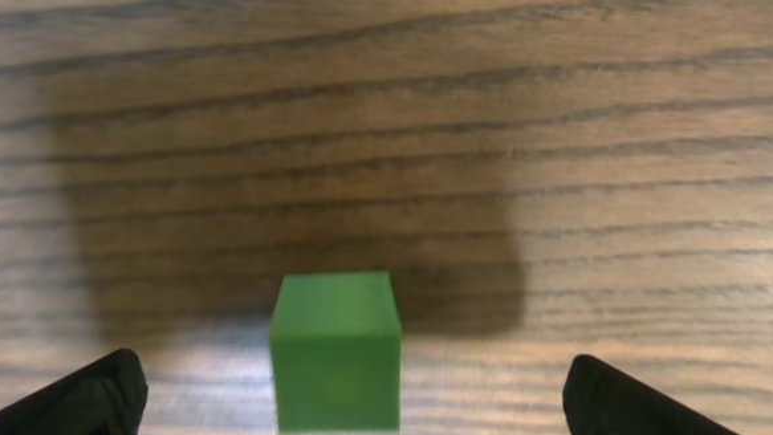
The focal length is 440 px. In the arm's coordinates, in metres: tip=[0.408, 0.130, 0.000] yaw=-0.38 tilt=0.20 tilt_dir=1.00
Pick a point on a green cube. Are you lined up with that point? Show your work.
Green cube: pixel (336, 352)
Going straight down, the gripper lands at: (353, 376)
Gap right in the image ≈ -0.004 m
Gap up in the image ≈ 0.012 m
Image right, in the arm's axes = (cos(yaw), sin(yaw)) = (cos(-0.38), sin(-0.38)) = (0.929, -0.371)
Image up, in the arm's axes = (-sin(yaw), cos(yaw)) = (0.371, 0.929)
Move = gap right * image right + gap up * image up = -0.004 * (0.929, -0.371) + 0.012 * (0.371, 0.929) = (0.001, 0.013) m
Target = tip + move = (0.408, 0.130) + (0.001, 0.013) = (0.409, 0.143) m
Distance to move = sqrt(0.001^2 + 0.013^2) = 0.013 m
Lined up (within 0.02 m)? 0.013 < 0.02, so yes
